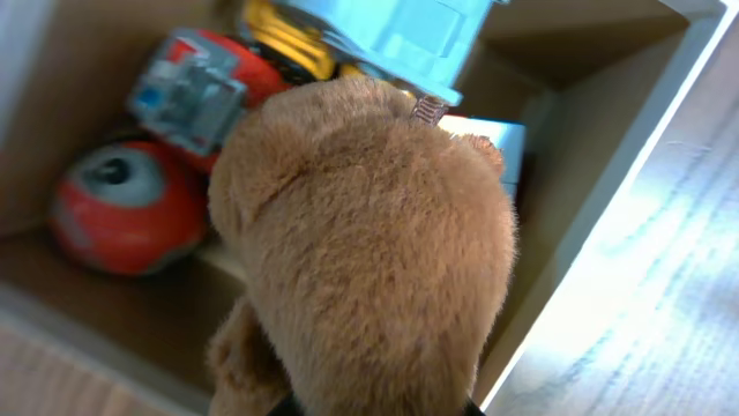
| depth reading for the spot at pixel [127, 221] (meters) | 0.149 |
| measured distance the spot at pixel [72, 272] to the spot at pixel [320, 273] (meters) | 0.138 |
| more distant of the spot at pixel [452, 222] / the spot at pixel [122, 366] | spot at pixel [122, 366] |
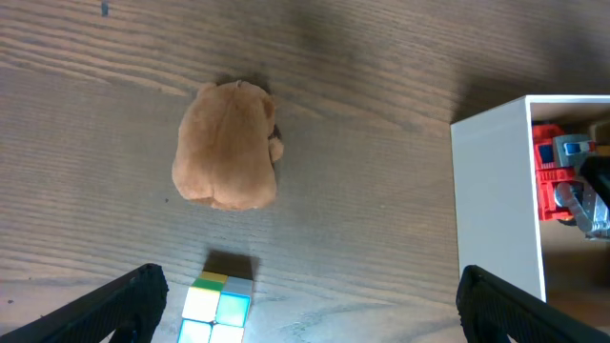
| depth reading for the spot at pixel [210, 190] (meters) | 0.235 |
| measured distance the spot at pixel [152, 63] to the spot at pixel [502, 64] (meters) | 0.382 |
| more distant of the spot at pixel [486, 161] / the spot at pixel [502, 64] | spot at pixel [502, 64] |
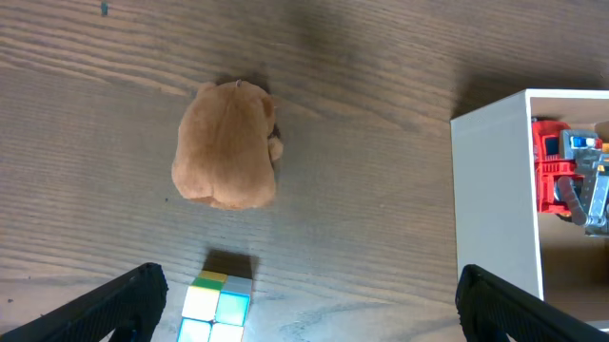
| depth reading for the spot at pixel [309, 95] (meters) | 0.322 |
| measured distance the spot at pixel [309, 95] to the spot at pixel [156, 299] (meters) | 0.262 |
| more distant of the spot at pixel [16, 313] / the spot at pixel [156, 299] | spot at pixel [16, 313] |
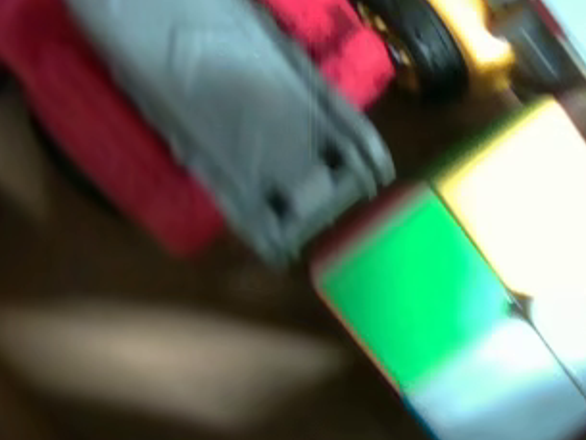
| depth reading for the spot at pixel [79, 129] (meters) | 0.088 |
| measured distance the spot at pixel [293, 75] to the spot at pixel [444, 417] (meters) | 0.060 |
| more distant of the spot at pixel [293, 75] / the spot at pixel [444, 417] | spot at pixel [444, 417] |
